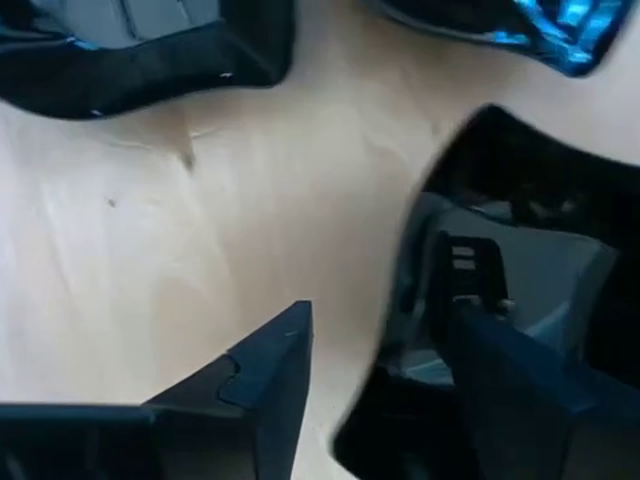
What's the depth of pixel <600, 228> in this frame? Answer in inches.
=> 4.3 inches
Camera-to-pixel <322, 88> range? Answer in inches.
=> 4.8 inches
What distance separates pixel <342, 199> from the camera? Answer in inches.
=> 4.9 inches
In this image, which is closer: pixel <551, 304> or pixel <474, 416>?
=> pixel <474, 416>
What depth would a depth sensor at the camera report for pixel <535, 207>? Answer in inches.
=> 4.3 inches
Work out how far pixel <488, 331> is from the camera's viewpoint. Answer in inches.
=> 3.2 inches
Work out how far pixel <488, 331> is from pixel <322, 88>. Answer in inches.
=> 3.1 inches
